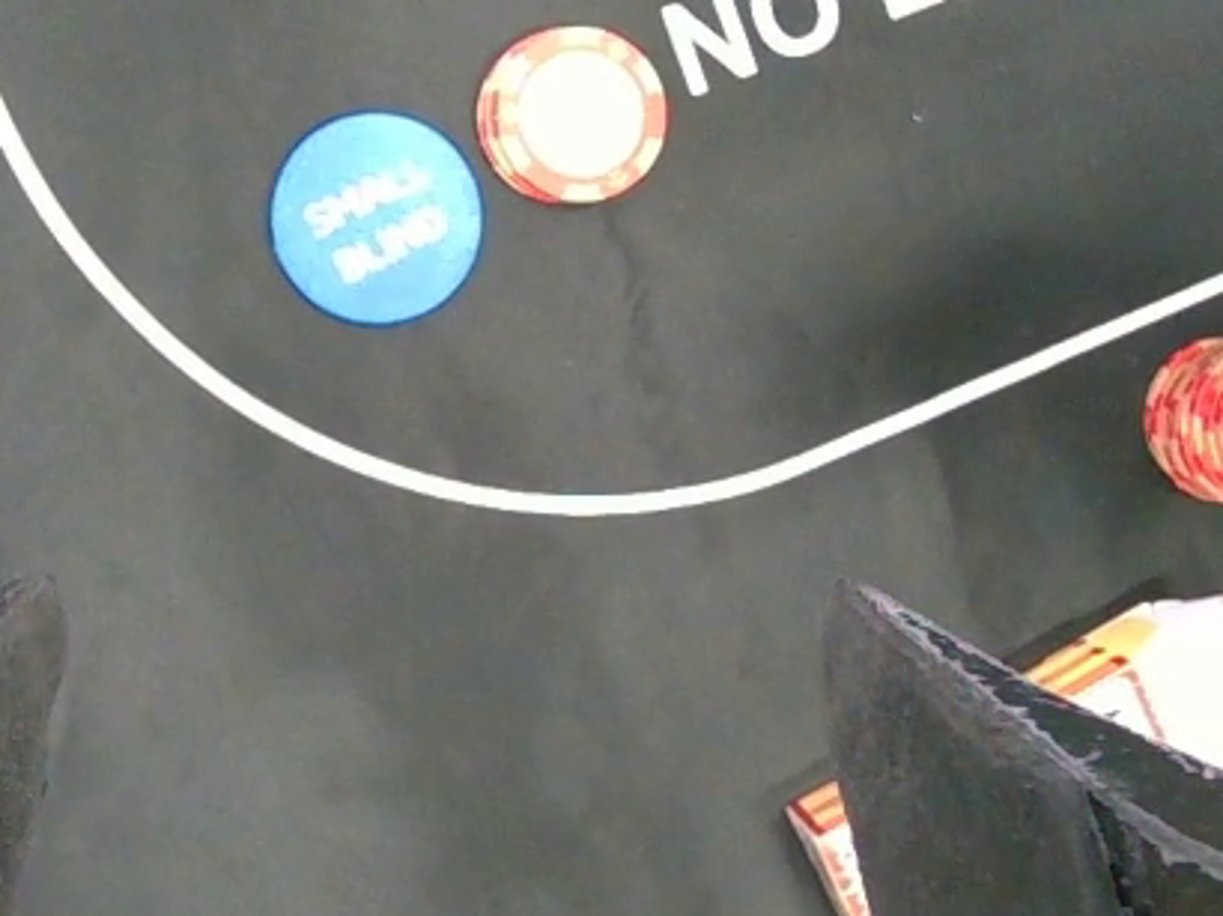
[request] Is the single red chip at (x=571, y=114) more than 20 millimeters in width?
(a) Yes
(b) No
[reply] (a)
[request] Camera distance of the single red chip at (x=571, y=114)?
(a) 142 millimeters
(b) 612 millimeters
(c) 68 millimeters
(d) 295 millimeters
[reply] (d)
